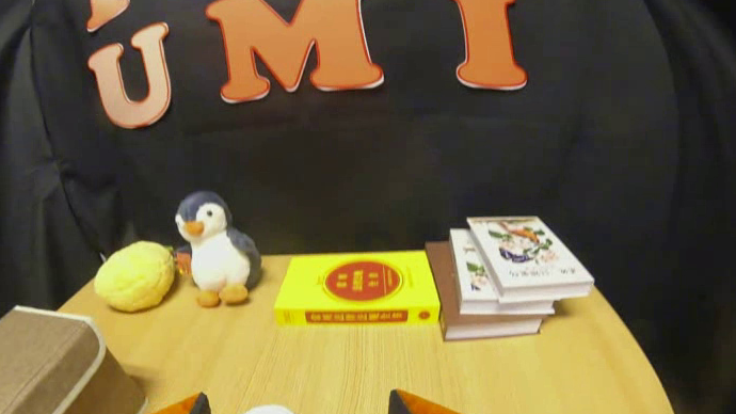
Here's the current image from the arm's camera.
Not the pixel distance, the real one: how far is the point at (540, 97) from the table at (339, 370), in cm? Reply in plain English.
It's about 72.6 centimeters.
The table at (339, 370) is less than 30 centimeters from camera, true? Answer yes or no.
no
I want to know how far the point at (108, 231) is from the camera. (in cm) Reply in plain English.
94.5 centimeters, roughly.
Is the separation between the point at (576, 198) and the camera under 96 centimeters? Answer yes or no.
yes
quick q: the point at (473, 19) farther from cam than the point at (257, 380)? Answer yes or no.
yes
